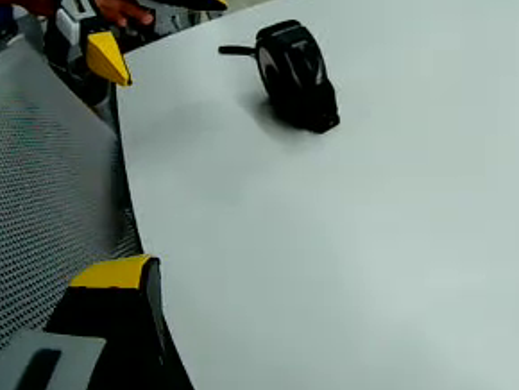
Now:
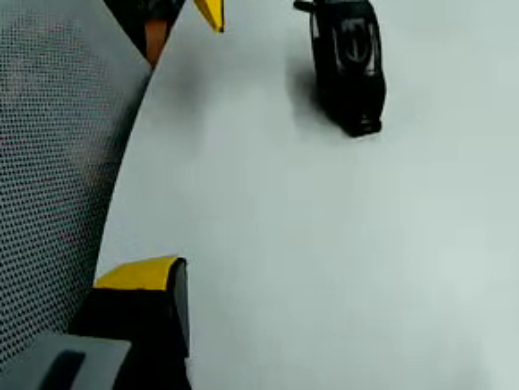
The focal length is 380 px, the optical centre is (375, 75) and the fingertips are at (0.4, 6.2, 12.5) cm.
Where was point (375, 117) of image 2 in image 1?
[334, 113]
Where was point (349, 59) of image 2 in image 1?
[304, 74]
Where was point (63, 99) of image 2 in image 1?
[59, 167]
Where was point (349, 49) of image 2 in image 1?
[303, 66]
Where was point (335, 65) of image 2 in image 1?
[294, 81]
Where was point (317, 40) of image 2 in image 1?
[270, 67]
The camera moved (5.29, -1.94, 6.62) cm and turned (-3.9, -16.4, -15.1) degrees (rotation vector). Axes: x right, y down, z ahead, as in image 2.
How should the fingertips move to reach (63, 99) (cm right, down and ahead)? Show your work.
Match in image 1: (59, 167)
Lens distortion: large, but it mostly cancels out here
Corrected for the turn = (59, 167) rotated by (3.9, 16.4, 15.1) degrees = (204, 70)
Parallax in x = 204 − 63 = 141 px
Pixels from centre = 204 − 375 = -171 px
Depth = (focal length × move right − pixels from centre × move ahead) ÷ parallax = (380 × 5.29 − (-171) × 6.62) ÷ 141 = (2010.2 − (-1132.02)) ÷ 141 = 3142.22 ÷ 141 = 22.3 cm
Right of the camera ≈ -24.4 cm
Down from the camera ≈ 1.9 cm
Offset = (right, down, depth) − fingertips = (-24.4, 1.9, 22.3) − (0.4, 6.2, 12.5) = (-24.8, -4.3, 9.8) cm
Between the fingers? no
